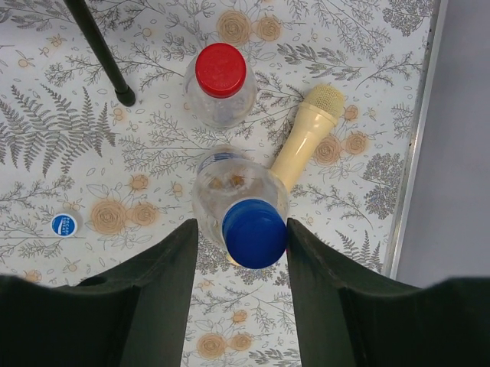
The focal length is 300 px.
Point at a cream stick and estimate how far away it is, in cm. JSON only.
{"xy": [302, 141], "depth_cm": 33.8}
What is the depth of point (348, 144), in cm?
38.6
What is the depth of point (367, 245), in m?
0.415
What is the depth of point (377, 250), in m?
0.419
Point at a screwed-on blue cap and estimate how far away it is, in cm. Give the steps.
Pixel: (255, 233)
Edges: (244, 200), (266, 267)
Size in the image = sqrt((266 - 244)^2 + (267 - 200)^2) = 71 px
Real size: about 3.3 cm
Distance from the camera = focal length * real size / size in the image = 300 * 3.3 / 71 = 13.9 cm
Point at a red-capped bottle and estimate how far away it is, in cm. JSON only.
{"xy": [220, 92], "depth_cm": 18.5}
